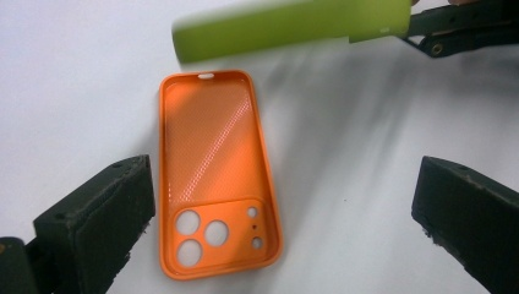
1. Tell me the width of the orange phone case in the real world. Use centimeters. No need to be exact.
8
2. The orange phone case length, in centimeters? No need to be exact.
15
3. Estimate the camera's range to the orange phone case. Use centimeters. No need to be exact.
19
